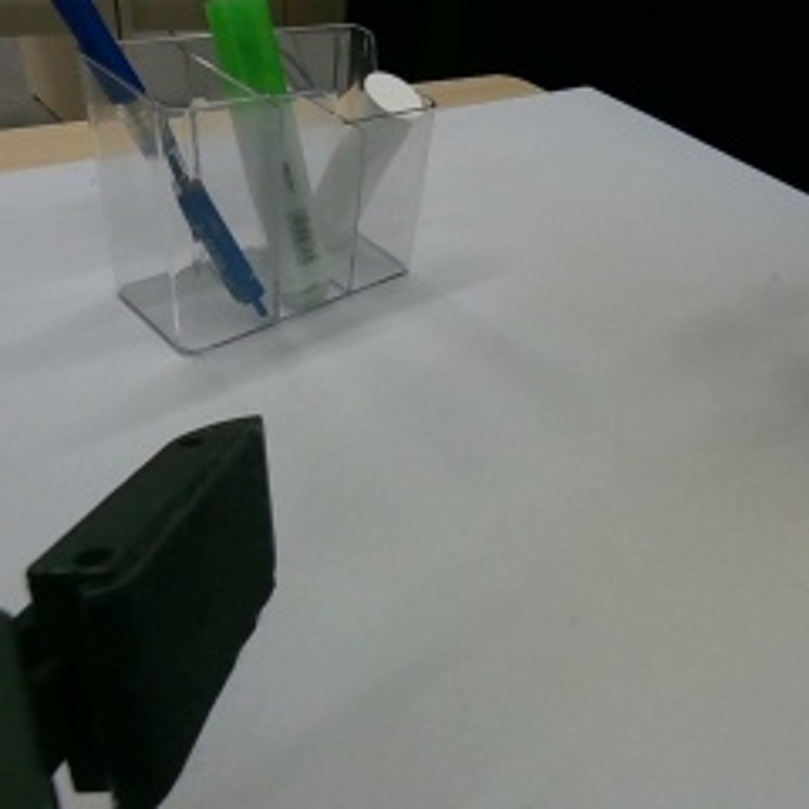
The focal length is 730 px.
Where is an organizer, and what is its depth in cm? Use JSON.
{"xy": [261, 187], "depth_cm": 27.0}
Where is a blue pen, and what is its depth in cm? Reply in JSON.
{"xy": [96, 42], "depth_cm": 24.7}
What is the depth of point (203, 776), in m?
0.179
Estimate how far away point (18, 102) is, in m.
1.868
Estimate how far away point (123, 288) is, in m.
0.305
